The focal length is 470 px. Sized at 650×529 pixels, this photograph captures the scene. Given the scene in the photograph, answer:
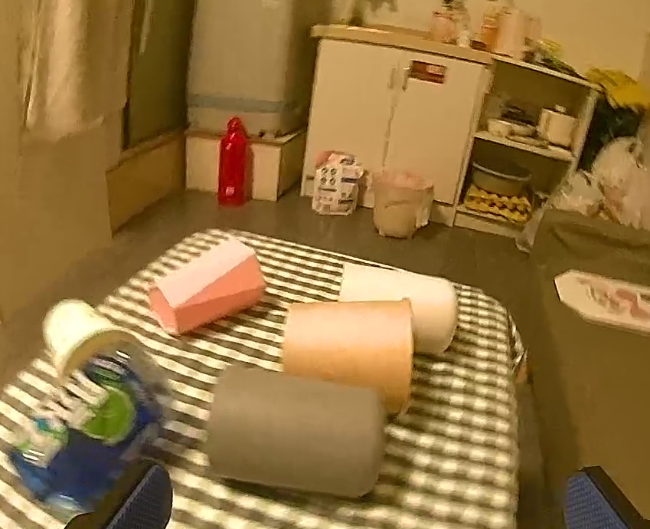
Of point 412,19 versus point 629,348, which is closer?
point 629,348

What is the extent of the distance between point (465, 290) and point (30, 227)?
1.285m

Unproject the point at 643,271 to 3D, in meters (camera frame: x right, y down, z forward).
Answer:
(0.818, -0.006, 1.024)

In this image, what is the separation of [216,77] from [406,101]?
2.726 feet

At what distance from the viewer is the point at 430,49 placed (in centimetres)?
179.6

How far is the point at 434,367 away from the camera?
40.3 centimetres

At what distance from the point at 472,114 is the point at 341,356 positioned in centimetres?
180.3

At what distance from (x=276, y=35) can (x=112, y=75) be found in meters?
0.706

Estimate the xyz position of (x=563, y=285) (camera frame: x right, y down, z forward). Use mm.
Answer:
(558, 38, 1010)

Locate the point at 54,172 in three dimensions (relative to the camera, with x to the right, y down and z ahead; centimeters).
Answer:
(-85.6, -31.5, 130.5)

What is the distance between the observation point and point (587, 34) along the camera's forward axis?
1.872 m

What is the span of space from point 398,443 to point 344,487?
79mm

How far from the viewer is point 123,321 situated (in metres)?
0.418

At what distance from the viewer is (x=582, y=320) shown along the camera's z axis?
89.3 centimetres

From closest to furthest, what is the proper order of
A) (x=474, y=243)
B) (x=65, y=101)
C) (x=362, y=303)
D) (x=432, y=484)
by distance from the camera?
(x=432, y=484), (x=362, y=303), (x=65, y=101), (x=474, y=243)

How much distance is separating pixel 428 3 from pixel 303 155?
98.7 cm

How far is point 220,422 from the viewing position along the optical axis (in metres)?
0.249

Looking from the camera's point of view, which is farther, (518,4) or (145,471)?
(518,4)

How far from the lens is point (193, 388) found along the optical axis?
0.352m

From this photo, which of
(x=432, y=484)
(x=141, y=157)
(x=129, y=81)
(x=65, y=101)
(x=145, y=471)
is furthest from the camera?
(x=141, y=157)

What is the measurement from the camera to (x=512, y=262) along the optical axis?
1.843 metres

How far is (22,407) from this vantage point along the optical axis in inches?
12.01
